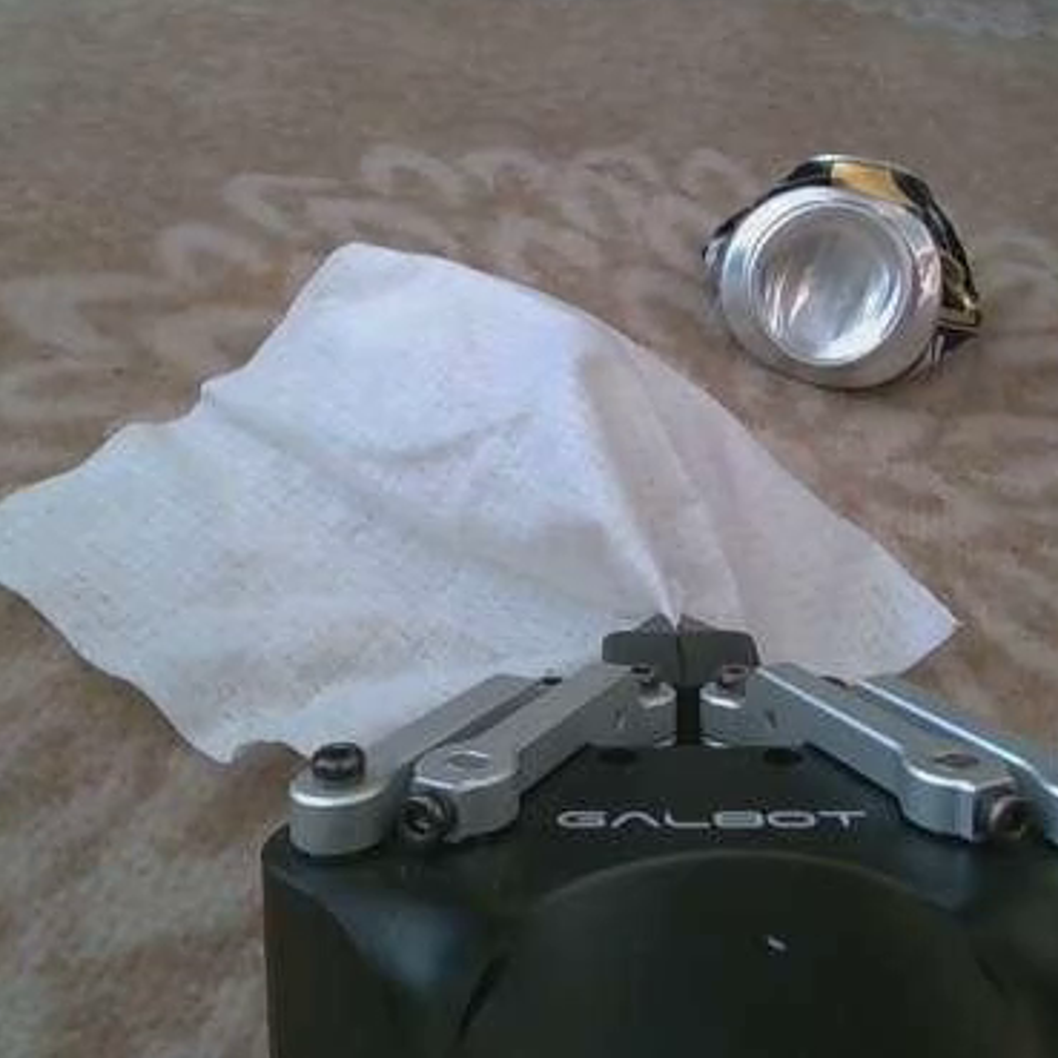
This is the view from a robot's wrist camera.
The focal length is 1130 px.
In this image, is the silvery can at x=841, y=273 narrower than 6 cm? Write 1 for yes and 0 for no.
0

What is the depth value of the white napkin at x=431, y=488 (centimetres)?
Looks like 25.9 cm.

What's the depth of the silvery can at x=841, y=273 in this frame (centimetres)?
Its depth is about 33.9 cm.

